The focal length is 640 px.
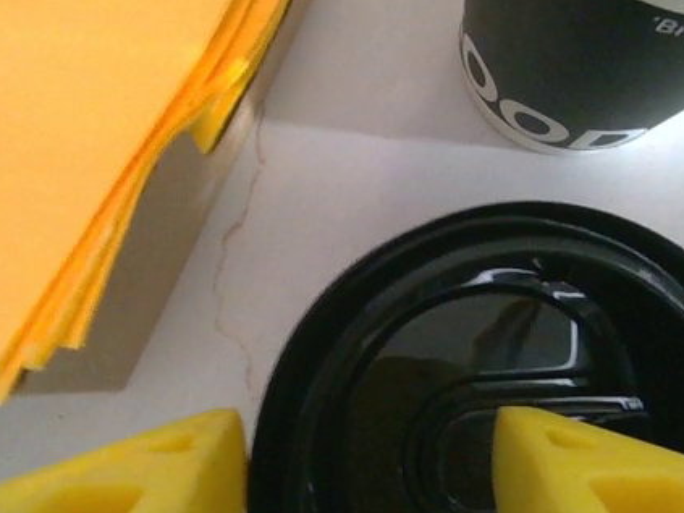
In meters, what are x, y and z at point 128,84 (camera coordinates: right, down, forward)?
(-0.045, -0.037, 0.134)

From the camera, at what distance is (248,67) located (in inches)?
6.07

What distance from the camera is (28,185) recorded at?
0.13 meters

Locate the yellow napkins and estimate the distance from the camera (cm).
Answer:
(36, 60), 13.6 cm

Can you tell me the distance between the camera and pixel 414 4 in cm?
19.7

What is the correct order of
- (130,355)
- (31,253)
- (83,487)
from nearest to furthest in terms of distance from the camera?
1. (83,487)
2. (31,253)
3. (130,355)

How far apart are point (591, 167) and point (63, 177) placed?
0.469 feet

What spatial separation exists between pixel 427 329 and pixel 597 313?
3.0 centimetres

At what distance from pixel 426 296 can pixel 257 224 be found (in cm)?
9.0

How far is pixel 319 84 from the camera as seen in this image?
19.2cm

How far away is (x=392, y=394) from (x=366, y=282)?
2.0 centimetres

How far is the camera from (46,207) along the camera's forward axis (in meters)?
0.13

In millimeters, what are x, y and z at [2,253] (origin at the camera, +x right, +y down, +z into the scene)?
(-65, -1, 124)

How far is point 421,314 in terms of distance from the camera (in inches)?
4.21

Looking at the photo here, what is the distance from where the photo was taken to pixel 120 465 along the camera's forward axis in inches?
3.01

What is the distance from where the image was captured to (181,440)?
8.4cm

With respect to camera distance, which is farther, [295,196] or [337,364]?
[295,196]

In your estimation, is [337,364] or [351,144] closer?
[337,364]
